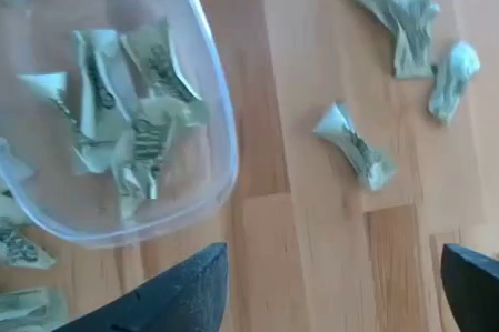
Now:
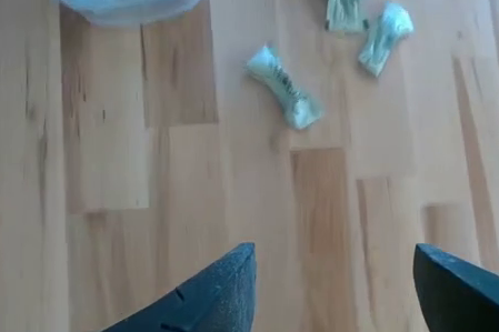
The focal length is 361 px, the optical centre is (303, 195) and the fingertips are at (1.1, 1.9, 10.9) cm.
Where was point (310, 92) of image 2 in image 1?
[381, 150]
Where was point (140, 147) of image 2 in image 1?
[214, 225]
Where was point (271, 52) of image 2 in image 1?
[341, 113]
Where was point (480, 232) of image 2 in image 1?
out of view
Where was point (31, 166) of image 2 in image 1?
[109, 262]
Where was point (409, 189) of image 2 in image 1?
[480, 239]
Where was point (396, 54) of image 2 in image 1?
[464, 98]
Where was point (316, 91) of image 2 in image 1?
[386, 147]
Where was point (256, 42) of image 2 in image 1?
[324, 101]
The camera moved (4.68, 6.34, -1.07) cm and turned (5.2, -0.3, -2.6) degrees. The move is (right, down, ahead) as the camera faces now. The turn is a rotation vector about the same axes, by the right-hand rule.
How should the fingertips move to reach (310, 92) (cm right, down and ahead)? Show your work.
Same point in image 1: (381, 150)
Lens distortion: small
Without the rotation = (381, 150) rotated by (-5.2, 0.3, 2.6) degrees = (384, 187)
Parallax in y = 187 - 92 = 95 px
Pixels from centre = 187 - 195 = -8 px
Depth = (focal length × move down - pixels from centre × move ahead) / parallax = (361 × 6.34 - (-8) × (-1.07)) / 95 = (2288.74 - 8.56) / 95 = 2280.18 / 95 = 24.0 cm
Right of the camera = (x - centre x) × depth / focal length = (310 - 303) × 24.0 / 361 = 0.5 cm
Down from the camera = (y - centre y) × depth / focal length = (92 - 195) × 24.0 / 361 = -6.8 cm
From the fingertips = (right, down, depth) - fingertips = (0.5, -6.8, 24.0) - (1.1, 1.9, 10.9) = (-0.6, -8.7, 13.1) cm
Between the fingers? no
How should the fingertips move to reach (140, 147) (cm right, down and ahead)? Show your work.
Same point in image 1: (214, 225)
Lens distortion: small
Without the rotation = (214, 225) rotated by (-5.2, 0.3, 2.6) degrees = (213, 254)
Parallax in y = 254 - 147 = 107 px
Pixels from centre = 254 - 195 = 59 px
Depth = (focal length × move down - pixels from centre × move ahead) / parallax = (361 × 6.34 - 59 × (-1.07)) / 107 = (2288.74 - (-63.13)) / 107 = 2351.87 / 107 = 22.0 cm
Right of the camera = (x - centre x) × depth / focal length = (140 - 303) × 22.0 / 361 = -9.9 cm
Down from the camera = (y - centre y) × depth / focal length = (147 - 195) × 22.0 / 361 = -2.9 cm
From the fingertips = (right, down, depth) - fingertips = (-9.9, -2.9, 22.0) - (1.1, 1.9, 10.9) = (-11.0, -4.8, 11.1) cm
Between the fingers? no
